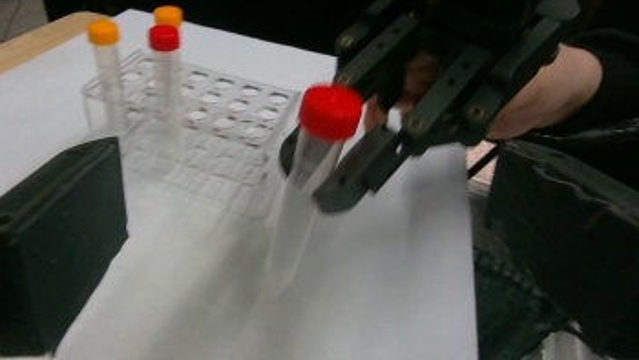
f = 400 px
Horizontal centring check: should the orange cap seen at (103, 28) move left or right, with the camera held still?
right
Should the orange cap seen at (103, 28) go down or up in the frame in order to reach the red cap seen at (331, 105)?
down
Is the red cap seen at (331, 105) less than 0.8 centimeters wide from edge to edge?
no
The orange cap seen at (103, 28) is the target. Which way does the red cap seen at (331, 105) have to move in the image to reach it, right or left?
left
If someone dragged the orange cap seen at (103, 28) to the red cap seen at (331, 105), would that drag bring the object closer to the camera or farther from it?
closer
